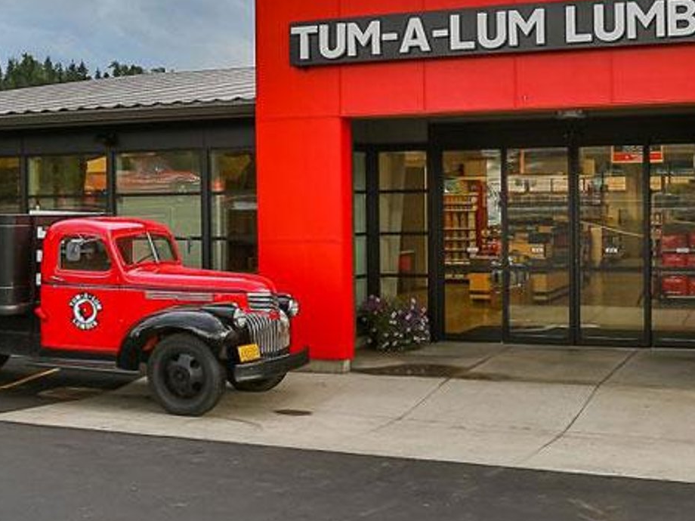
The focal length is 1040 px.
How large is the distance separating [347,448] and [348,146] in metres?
5.13

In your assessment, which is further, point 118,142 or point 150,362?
point 118,142

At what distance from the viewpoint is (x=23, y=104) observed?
18.0 metres

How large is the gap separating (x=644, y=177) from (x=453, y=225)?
277 centimetres

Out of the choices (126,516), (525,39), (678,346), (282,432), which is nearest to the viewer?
(126,516)

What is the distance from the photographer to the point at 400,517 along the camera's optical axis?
697cm

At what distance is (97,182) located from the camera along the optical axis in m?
15.6

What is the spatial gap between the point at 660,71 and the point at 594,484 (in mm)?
5532

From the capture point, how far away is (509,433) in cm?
972

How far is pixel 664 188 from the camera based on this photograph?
14.3 metres

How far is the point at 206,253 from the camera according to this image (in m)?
14.8

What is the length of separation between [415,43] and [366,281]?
157 inches

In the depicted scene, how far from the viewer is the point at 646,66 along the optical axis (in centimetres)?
1164

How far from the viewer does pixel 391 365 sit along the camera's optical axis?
525 inches

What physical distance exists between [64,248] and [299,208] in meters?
3.27

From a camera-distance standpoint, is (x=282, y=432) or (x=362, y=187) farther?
(x=362, y=187)

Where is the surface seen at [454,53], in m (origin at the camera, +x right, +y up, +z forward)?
(1.26, 2.44, 12.28)

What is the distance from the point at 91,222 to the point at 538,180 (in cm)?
663

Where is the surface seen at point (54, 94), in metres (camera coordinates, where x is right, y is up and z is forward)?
(-5.69, 3.21, 19.91)

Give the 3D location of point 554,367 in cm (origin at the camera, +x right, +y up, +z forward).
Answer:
(254, -131, 1304)

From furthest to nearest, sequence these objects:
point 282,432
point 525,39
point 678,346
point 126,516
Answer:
point 678,346 > point 525,39 > point 282,432 > point 126,516

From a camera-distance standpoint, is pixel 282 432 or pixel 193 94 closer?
pixel 282 432

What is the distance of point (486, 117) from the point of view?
1469 cm
